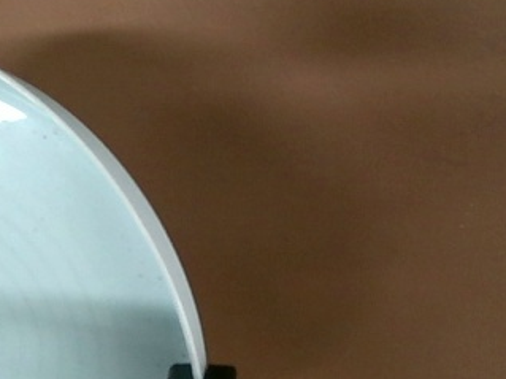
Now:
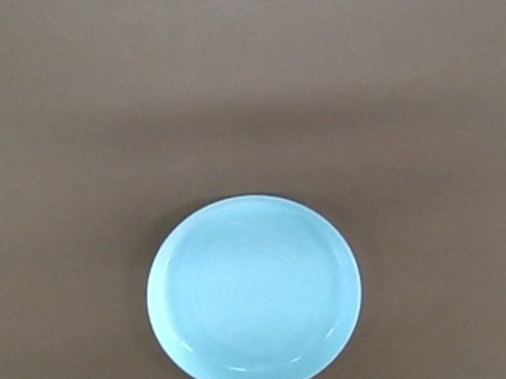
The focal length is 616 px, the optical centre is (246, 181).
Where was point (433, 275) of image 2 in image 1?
out of view
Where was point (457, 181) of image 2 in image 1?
out of view
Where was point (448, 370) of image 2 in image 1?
out of view
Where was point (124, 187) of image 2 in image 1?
out of view
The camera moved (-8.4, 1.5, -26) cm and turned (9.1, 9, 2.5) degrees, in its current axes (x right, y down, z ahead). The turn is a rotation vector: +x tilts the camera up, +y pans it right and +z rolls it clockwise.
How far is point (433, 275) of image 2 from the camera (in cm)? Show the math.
Match in image 1: out of view, so can't triangulate
Estimated depth ≈ 54.7 cm
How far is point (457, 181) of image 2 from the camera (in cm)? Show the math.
Match in image 1: out of view, so can't triangulate
Estimated depth ≈ 52.7 cm
